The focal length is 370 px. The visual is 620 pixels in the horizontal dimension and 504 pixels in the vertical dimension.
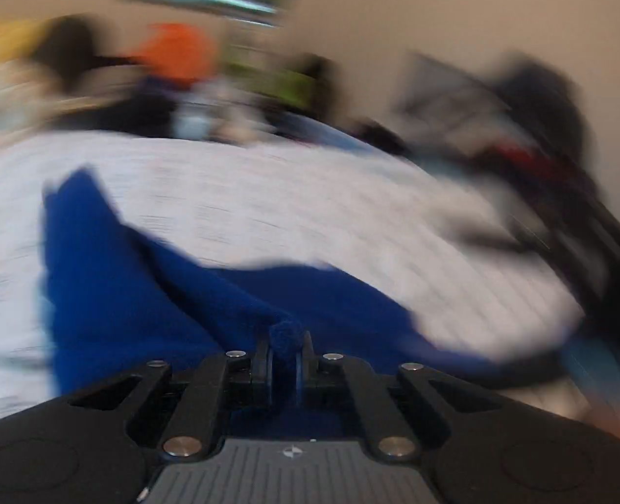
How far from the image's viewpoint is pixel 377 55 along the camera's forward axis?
231.6 centimetres

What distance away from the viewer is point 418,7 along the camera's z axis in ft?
6.512

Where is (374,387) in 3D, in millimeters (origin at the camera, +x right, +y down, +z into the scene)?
(16, 33, 84)

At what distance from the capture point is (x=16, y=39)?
559mm

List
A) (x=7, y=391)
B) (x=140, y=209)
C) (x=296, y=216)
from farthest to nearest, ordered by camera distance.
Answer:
(x=296, y=216)
(x=140, y=209)
(x=7, y=391)

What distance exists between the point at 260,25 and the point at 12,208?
2.269 metres

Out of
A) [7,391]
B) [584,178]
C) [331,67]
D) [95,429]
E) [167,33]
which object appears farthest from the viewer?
[331,67]

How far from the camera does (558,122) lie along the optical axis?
1.318 metres

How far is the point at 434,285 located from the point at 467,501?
42.6 cm

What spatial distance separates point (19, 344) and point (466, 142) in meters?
1.679

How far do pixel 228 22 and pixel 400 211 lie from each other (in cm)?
208.7

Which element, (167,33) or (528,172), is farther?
(528,172)

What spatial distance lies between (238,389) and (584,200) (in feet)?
6.202

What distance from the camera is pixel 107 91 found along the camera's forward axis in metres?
0.769

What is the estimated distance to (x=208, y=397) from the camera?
76 mm

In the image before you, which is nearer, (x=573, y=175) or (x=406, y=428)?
(x=406, y=428)

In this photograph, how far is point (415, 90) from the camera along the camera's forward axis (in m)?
2.157

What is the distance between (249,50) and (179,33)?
0.891 meters

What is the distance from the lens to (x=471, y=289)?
472mm

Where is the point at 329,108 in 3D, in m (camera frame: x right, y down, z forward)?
(0.152, -1.069, 2.575)

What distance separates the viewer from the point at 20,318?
0.223m

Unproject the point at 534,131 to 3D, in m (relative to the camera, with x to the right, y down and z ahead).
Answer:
(1.014, -0.539, 1.351)

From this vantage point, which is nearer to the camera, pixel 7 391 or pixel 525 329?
pixel 7 391
